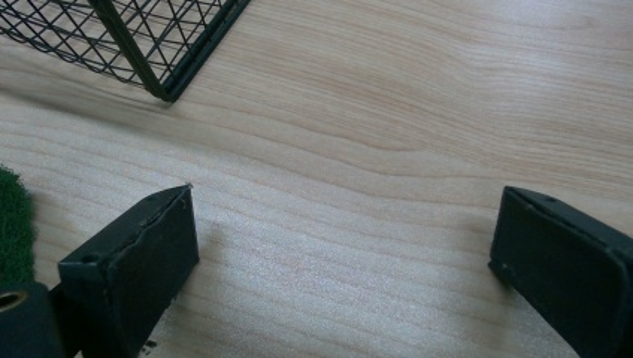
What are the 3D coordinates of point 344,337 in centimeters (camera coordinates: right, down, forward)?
(0.8, 4.3, 8.7)

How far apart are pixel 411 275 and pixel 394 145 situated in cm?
4.5

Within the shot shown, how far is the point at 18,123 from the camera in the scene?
0.12m

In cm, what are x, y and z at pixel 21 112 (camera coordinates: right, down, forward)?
(-11.2, -2.5, 12.2)

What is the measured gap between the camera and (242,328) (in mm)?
88

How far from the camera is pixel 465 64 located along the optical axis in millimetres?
133

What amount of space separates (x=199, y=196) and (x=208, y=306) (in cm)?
3.5

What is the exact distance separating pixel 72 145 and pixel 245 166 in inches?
2.52

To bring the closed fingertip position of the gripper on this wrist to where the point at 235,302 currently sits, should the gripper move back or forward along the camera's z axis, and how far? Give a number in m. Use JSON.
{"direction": "back", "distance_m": 0.021}

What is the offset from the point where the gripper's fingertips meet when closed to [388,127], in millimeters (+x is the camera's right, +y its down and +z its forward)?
(18, -25, 6)

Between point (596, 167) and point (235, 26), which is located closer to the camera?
point (596, 167)

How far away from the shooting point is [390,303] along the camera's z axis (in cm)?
9.1

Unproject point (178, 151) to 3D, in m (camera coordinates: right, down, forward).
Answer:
(-0.049, -0.010, 0.114)

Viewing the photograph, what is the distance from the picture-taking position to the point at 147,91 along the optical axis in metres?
0.13

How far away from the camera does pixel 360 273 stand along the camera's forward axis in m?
0.10

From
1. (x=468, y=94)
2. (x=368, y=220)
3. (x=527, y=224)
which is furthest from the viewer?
(x=468, y=94)

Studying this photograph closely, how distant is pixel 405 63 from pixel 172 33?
10.1 centimetres

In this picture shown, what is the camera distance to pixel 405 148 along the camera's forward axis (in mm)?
114

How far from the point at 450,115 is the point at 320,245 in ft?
0.23

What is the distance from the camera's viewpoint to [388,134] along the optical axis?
0.12 m

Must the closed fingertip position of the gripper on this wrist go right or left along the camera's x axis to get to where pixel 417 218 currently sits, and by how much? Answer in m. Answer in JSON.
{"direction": "right", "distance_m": 0.023}

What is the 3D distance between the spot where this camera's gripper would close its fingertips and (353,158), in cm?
1.4

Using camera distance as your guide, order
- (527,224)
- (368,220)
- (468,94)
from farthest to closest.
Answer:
(468,94), (368,220), (527,224)

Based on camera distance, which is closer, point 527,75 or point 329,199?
point 329,199

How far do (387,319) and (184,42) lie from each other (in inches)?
4.79

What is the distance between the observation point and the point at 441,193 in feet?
0.35

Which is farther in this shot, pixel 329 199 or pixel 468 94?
pixel 468 94
